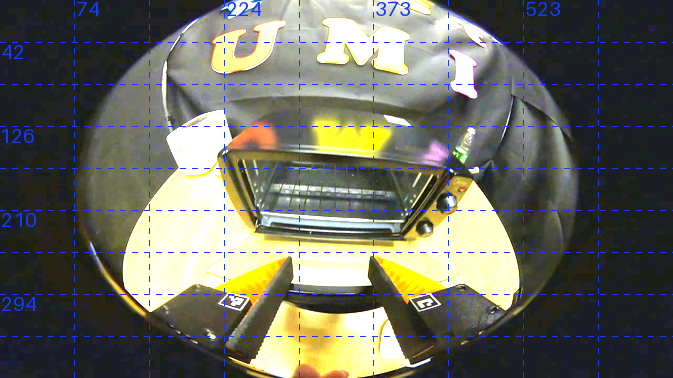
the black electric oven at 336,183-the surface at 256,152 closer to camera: The surface at 256,152.
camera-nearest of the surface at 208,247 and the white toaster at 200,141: The surface at 208,247.
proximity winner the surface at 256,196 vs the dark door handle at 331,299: The dark door handle at 331,299.
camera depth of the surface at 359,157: 6.3 in.
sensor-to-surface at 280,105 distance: 20.0 in.
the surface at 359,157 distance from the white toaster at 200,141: 16.0 in.
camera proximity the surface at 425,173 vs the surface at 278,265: The surface at 278,265.
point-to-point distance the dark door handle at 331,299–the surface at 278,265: 2.5 in.
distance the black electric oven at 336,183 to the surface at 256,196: 6.1 in.
